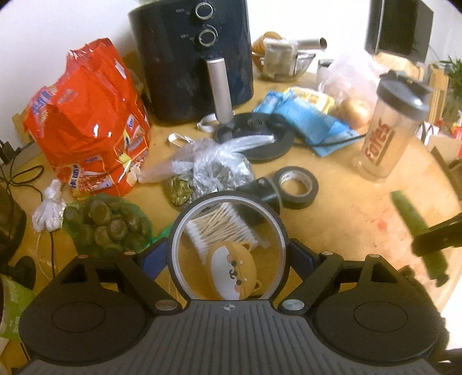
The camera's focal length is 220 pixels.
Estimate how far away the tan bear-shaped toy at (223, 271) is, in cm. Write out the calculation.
Real size ~ 5.1 cm
Opposite edges: (207, 276), (254, 264)
Apparent size = sqrt((254 - 207)**2 + (276 - 264)**2) = 49 px
Depth = focal length * real size / apparent size = 220 * 5.1 / 49 = 22.9 cm
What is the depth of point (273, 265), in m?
0.255
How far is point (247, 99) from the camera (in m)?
0.482
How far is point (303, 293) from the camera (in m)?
0.066
